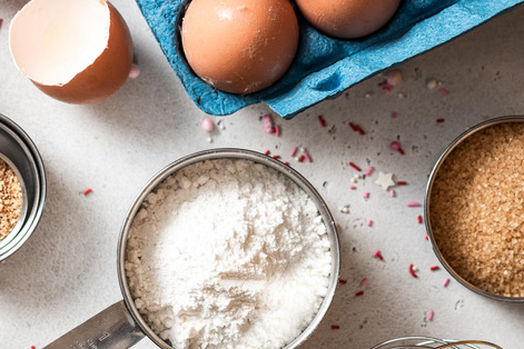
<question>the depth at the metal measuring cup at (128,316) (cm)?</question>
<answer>35.0 cm</answer>
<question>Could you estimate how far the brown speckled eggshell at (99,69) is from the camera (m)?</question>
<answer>0.344 m</answer>
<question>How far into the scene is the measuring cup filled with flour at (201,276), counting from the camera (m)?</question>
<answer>0.348 m</answer>
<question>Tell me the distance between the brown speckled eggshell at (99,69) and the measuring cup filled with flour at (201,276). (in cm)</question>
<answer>8.6 cm</answer>
